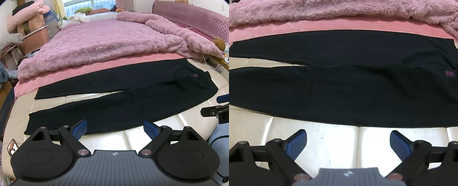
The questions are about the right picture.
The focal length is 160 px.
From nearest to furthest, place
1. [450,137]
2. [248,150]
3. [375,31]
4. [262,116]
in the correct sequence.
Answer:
[248,150] → [450,137] → [262,116] → [375,31]

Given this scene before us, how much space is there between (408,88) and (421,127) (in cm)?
9.4

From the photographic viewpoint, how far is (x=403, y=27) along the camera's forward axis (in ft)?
1.718

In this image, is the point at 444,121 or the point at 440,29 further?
the point at 440,29

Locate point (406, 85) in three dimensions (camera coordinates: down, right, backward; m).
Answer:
(-0.017, 0.143, -0.338)

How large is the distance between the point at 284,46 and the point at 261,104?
0.230 m

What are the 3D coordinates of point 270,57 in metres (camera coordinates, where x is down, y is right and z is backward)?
(-0.118, -0.240, -0.472)

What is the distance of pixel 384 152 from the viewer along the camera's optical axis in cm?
28.2

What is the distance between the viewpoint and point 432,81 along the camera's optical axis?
332mm

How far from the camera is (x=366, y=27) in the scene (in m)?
0.531

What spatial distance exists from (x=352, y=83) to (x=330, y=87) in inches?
2.01

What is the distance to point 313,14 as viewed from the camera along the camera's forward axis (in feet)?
1.802

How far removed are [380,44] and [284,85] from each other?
0.991 ft

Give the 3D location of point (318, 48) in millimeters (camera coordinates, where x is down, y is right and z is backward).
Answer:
(-136, -78, -466)

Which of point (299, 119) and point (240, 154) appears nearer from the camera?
point (240, 154)

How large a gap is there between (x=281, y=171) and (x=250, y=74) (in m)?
0.458

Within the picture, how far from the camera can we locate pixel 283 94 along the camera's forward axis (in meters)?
0.375

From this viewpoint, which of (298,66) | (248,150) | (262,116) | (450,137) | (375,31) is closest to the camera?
(248,150)

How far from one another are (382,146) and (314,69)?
0.246m

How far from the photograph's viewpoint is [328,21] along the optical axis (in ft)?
1.819

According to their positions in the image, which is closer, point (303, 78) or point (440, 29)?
point (303, 78)

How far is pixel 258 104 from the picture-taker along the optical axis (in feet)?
1.199

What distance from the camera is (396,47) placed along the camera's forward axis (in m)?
0.444
